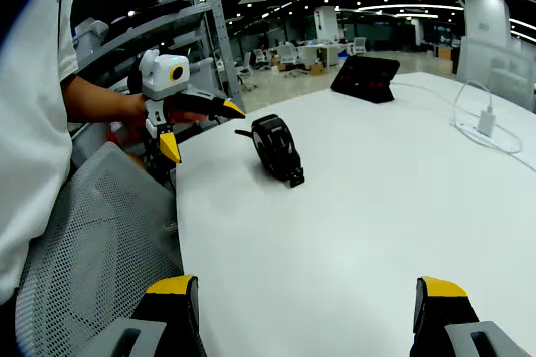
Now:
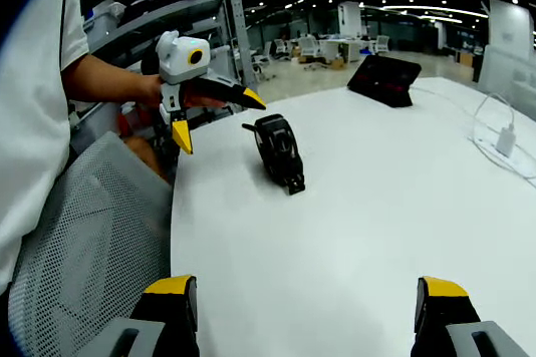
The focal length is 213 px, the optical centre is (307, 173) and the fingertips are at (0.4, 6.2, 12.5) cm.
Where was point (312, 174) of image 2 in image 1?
[309, 169]
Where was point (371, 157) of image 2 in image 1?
[362, 149]
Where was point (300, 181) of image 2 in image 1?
[300, 174]
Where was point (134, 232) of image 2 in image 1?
[139, 239]
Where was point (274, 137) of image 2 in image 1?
[272, 135]
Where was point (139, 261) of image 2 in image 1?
[147, 267]
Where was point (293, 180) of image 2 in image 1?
[293, 173]
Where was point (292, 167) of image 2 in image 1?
[291, 162]
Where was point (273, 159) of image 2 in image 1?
[272, 156]
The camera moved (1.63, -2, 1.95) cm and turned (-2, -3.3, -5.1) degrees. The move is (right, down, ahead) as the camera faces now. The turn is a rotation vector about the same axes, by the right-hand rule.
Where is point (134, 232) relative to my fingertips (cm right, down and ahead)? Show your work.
Same point in image 1: (139, 239)
Lens distortion: too large to triangulate
Depth by eye ≈ 21.6 cm
Right of the camera ≈ -24.4 cm
Down from the camera ≈ 8.3 cm
From the fingertips = (right, down, depth) - fingertips = (-24.4, 8.3, 21.6) - (0.4, 6.2, 12.5) = (-24.8, 2.1, 9.1) cm
Is that point where the fingertips would close? no
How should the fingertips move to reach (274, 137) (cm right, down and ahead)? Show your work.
Same point in image 1: (272, 135)
Lens distortion: small
Without the rotation = (272, 135) rotated by (2, 3.3, 5.1) degrees = (288, 125)
Disparity in x = 288 - 274 = 14 px
Pixels from centre = 288 - 307 = -19 px
Depth = (focal length * move right - pixels from centre * move ahead) / disparity = (213 * 1.63 - (-19) * 1.95) / 14 = (347.19 - (-37.05)) / 14 = 384.24 / 14 = 27.4 cm
Right of the camera ≈ -4.4 cm
Down from the camera ≈ -4.7 cm
From the fingertips = (right, down, depth) - fingertips = (-4.4, -4.7, 27.4) - (0.4, 6.2, 12.5) = (-4.8, -10.9, 14.9) cm
Is that point where the fingertips would close? no
